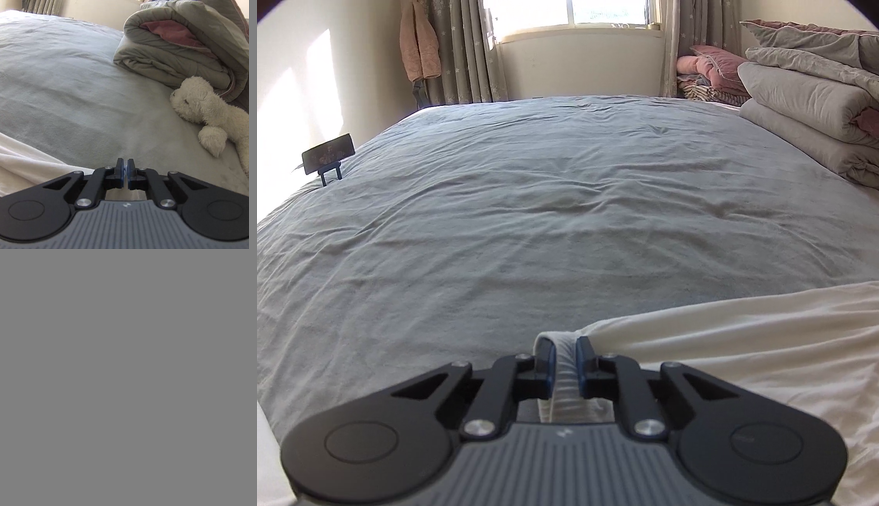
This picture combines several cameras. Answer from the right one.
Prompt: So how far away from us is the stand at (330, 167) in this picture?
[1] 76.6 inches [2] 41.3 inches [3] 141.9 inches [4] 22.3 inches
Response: [4] 22.3 inches

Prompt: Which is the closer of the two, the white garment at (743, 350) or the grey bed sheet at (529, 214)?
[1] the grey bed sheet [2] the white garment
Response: [2] the white garment

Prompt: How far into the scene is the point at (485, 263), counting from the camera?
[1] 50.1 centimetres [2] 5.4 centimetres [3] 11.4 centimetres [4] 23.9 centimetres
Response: [4] 23.9 centimetres

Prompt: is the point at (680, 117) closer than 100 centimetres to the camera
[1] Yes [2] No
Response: [1] Yes

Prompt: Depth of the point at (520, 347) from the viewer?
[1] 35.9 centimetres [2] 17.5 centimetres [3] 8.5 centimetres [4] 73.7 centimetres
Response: [2] 17.5 centimetres

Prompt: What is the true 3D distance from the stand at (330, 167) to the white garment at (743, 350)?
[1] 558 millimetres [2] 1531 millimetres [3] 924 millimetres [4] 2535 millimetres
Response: [3] 924 millimetres

